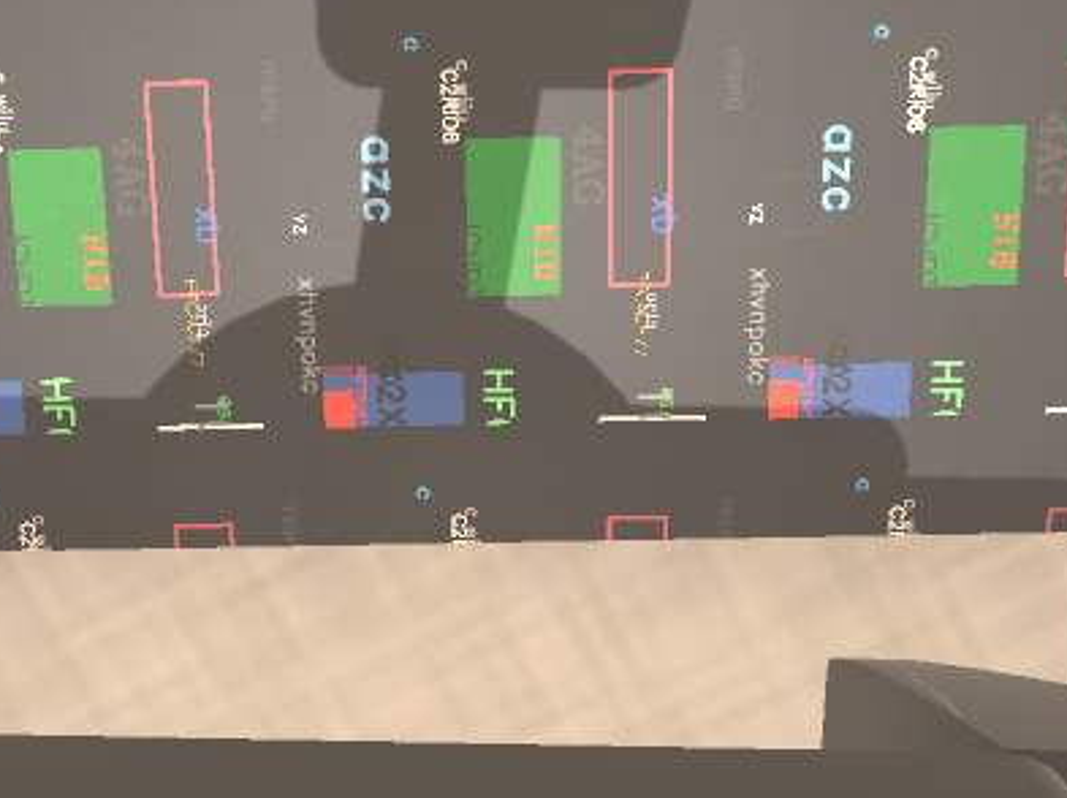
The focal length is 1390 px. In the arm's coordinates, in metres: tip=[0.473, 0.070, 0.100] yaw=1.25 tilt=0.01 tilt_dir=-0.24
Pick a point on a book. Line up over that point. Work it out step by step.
Book: at (430, 199)
Where the gripper would land: (376, 616)
Offset right in the image ≈ 0.006 m
Offset up in the image ≈ 0.054 m
Image right, in the arm's axes = (cos(yaw), sin(yaw)) = (cos(1.25), sin(1.25)) = (0.315, 0.949)
Image up, in the arm's axes = (-sin(yaw), cos(yaw)) = (-0.949, 0.315)
Move = offset right × image right + offset up × image up = 0.006 × (0.315, 0.949) + 0.054 × (-0.949, 0.315) = (-0.049, 0.023) m
Goal = tip + move = (0.473, 0.070) + (-0.049, 0.023) = (0.424, 0.093) m
Length of the move = √((-0.049)² + 0.023²) = 0.054 m
Lined up already (within 0.02 m)? 0.054 ≥ 0.02, so no
